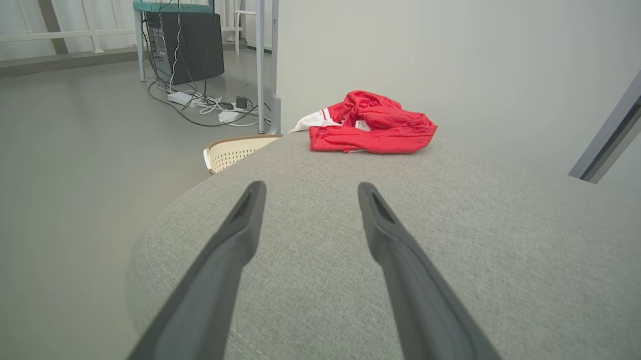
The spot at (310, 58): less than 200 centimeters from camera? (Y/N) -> Y.
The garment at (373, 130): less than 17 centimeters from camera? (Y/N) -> N.
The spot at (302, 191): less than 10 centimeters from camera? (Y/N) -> N.
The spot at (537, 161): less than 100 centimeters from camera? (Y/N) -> Y.
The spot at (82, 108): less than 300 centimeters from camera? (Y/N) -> Y.
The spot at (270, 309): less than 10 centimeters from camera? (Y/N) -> N.
